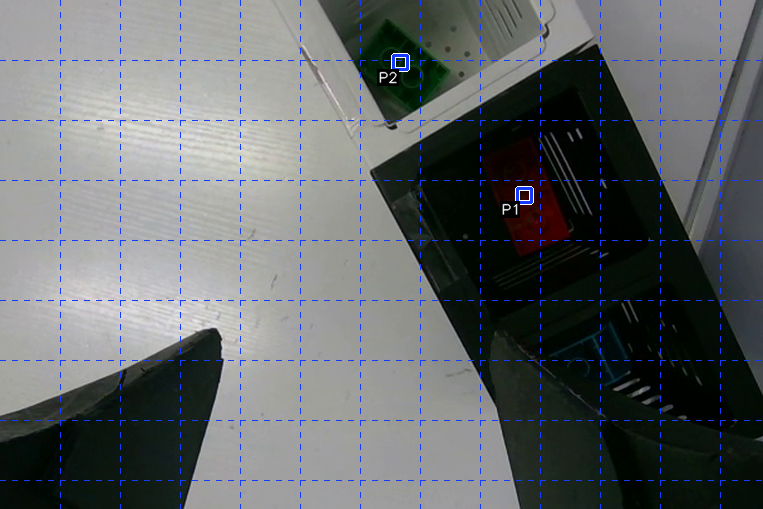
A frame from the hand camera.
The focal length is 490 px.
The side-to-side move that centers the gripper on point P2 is 0.8 inches right.
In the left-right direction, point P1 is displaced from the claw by 3.7 inches right.
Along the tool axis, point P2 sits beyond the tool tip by 7.8 inches.
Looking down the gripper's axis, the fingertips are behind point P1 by 5.8 inches.
